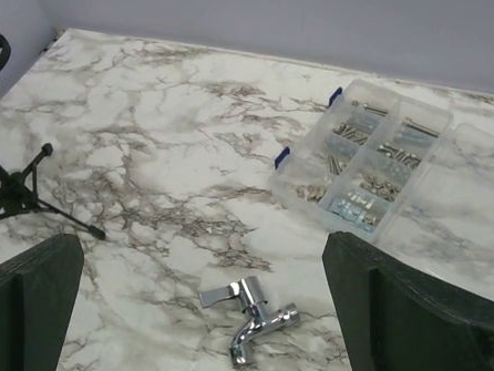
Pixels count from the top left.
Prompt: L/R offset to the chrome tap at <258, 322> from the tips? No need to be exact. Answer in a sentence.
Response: The TCP must translate sideways to align with the chrome tap at <258, 322>, by 4 centimetres to the right.

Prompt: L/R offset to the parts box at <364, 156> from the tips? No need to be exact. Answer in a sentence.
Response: The TCP must translate sideways to align with the parts box at <364, 156>, by 18 centimetres to the right.

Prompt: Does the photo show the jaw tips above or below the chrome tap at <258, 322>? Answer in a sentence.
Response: The jaw tips appear above the chrome tap at <258, 322> in the photo.

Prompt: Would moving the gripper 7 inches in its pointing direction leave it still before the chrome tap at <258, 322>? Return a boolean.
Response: False

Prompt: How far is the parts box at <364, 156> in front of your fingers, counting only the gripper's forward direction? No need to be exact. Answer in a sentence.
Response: Counting only the direction the gripper points, the parts box at <364, 156> is ahead of the jaw tips by 28 centimetres.

